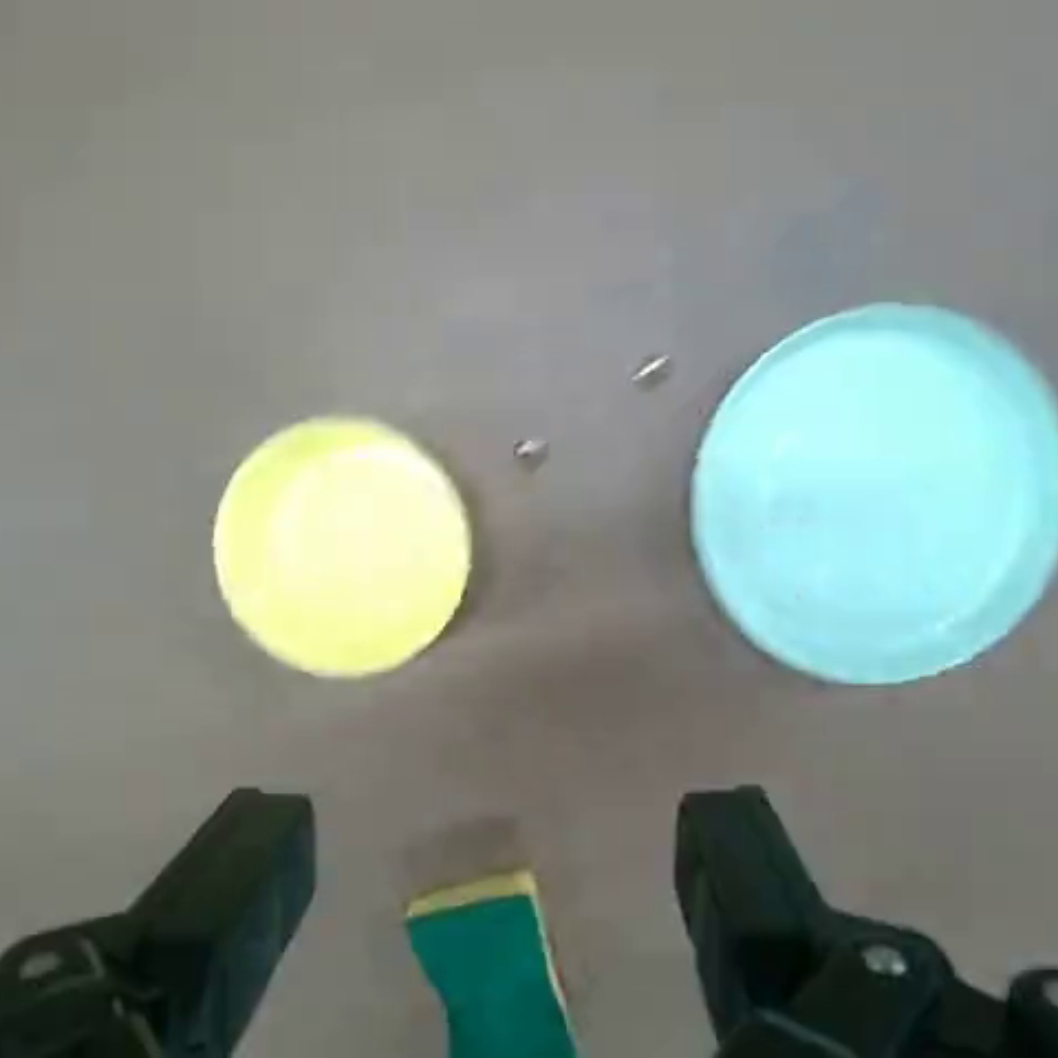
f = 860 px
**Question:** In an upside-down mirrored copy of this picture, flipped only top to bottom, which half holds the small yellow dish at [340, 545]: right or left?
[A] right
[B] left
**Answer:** B

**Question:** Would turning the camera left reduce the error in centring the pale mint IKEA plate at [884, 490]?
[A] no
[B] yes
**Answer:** A

